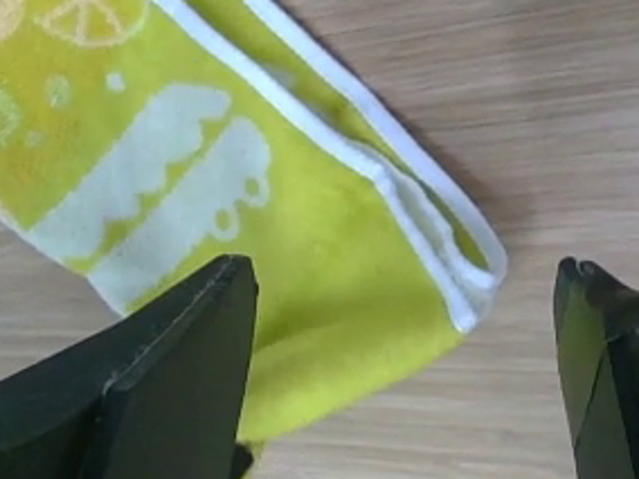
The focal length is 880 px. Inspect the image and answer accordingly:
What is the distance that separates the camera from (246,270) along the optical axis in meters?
0.144

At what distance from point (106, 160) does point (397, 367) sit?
0.130 m

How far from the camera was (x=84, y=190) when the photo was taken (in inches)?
13.14

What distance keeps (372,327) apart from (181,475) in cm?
17.0

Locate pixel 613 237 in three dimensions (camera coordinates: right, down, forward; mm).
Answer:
(86, -1, 252)

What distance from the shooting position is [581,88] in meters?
0.238

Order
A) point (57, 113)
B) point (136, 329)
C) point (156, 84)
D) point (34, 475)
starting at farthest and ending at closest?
1. point (57, 113)
2. point (156, 84)
3. point (136, 329)
4. point (34, 475)

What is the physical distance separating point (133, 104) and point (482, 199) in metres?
0.123

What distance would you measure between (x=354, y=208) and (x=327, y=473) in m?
0.128

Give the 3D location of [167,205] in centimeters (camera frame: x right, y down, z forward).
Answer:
(-5.3, -1.2, 31.8)

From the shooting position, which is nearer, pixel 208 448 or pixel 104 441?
pixel 104 441

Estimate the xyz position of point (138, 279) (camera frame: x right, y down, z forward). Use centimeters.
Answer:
(-6.7, 1.5, 34.2)

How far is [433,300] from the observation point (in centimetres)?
26.3

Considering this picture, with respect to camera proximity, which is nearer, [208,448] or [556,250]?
[208,448]

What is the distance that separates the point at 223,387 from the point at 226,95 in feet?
0.555

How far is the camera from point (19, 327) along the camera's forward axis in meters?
0.412

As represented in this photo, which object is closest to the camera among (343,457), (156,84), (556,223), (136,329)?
(136,329)

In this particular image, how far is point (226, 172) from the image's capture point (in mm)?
297

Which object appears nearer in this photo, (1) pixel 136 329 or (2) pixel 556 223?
(1) pixel 136 329

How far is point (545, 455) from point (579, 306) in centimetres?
18.5

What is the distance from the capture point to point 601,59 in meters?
0.232

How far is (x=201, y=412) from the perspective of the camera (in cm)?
11.7

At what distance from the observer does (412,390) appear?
0.314 m
